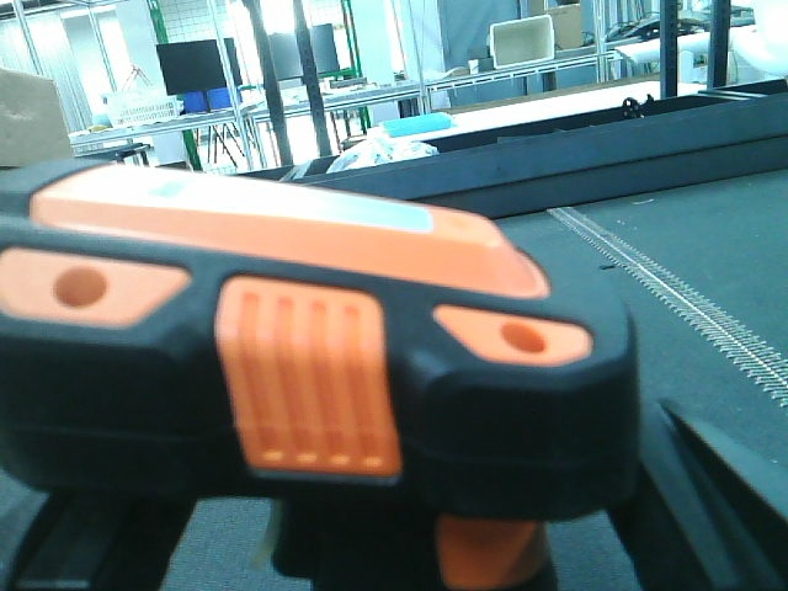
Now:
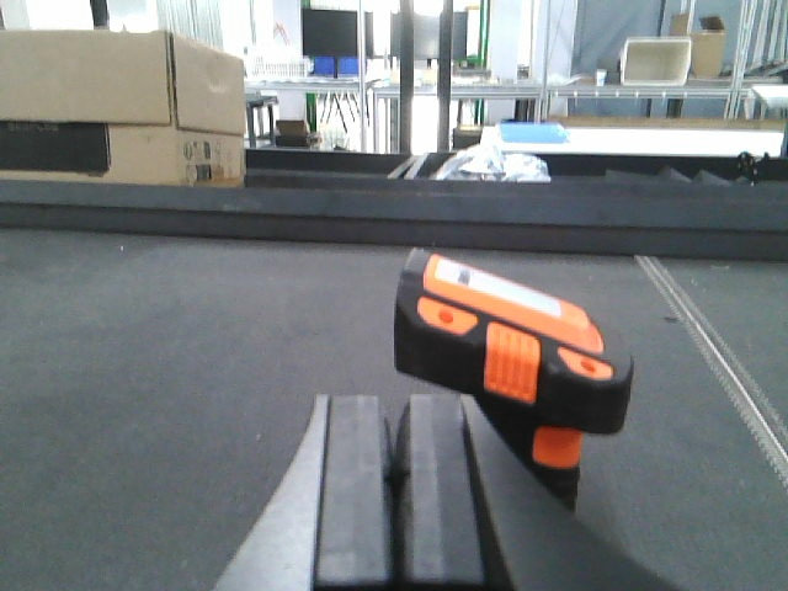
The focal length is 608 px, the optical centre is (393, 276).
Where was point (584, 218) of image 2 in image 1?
[482, 178]
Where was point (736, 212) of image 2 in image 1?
[647, 136]
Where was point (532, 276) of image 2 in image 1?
hidden
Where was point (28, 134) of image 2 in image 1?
out of view
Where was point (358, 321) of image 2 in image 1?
hidden
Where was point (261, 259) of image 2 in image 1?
hidden
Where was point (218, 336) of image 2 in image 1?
hidden
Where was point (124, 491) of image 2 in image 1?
out of view
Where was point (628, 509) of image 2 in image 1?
hidden
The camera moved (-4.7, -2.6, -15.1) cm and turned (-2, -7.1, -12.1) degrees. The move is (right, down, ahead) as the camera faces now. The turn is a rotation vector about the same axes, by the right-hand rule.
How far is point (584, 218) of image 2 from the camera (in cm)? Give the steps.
Same point in image 1: (482, 178)
Lens distortion: small
With the camera's turn undone = (482, 178) rotated by (2, 7.1, 12.1) degrees = (583, 183)
Disparity in y = 183 - 218 = -35 px
Pixels from centre = 183 - 276 = -93 px
Depth = (focal length × move down - pixels from centre × move ahead) / disparity = (608 × (-2.6) - (-93) × (-15.1)) / (-35) = (-1580.8 - 1404.3) / (-35) = -2985.1 / (-35) = 85.3 cm
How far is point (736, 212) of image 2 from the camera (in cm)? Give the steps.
Same point in image 1: (647, 136)
Lens distortion: small
With the camera's turn undone = (647, 136) rotated by (2, 7.1, 12.1) degrees = (771, 173)
Disparity in y = 173 - 212 = -39 px
Pixels from centre = 173 - 276 = -103 px
Depth = (focal length × move down - pixels from centre × move ahead) / disparity = (608 × (-2.6) - (-103) × (-15.1)) / (-39) = (-1580.8 - 1555.3) / (-39) = -3136.1 / (-39) = 80.4 cm
